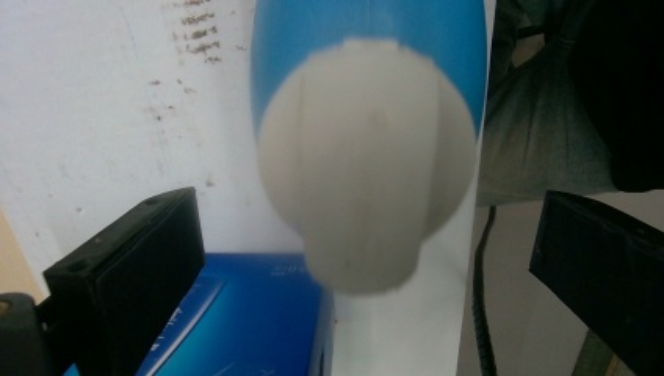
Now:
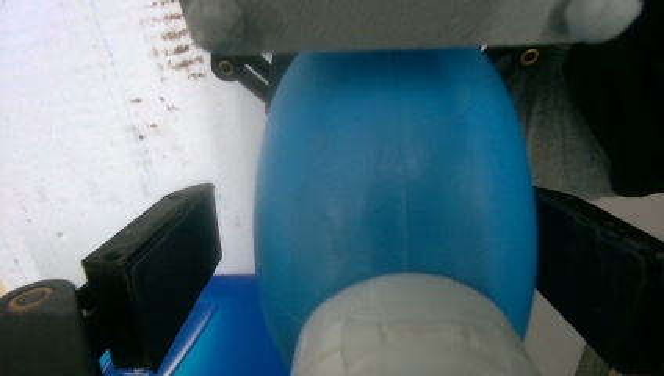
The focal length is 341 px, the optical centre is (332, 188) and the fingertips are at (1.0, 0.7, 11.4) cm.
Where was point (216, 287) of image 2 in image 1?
[222, 264]
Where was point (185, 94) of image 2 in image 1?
[202, 77]
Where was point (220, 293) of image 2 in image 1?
[227, 269]
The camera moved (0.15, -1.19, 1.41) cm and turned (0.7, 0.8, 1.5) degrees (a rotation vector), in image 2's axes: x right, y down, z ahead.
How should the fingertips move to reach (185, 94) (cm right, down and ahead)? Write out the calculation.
Match in image 1: (202, 77)
Lens distortion: small, but the point shifts too little to triangulate reliably
Depth by eye: about 28.4 cm
Right of the camera = (x - centre x) * depth / focal length = (185 - 332) * 28.4 / 341 = -12.2 cm
Down from the camera = (y - centre y) * depth / focal length = (94 - 188) * 28.4 / 341 = -7.8 cm
From the fingertips = (right, down, depth) - fingertips = (-12.2, -7.8, 28.4) - (1.0, 0.7, 11.4) = (-13.2, -8.5, 17.0) cm
Would closing now pinch that exact spot? no
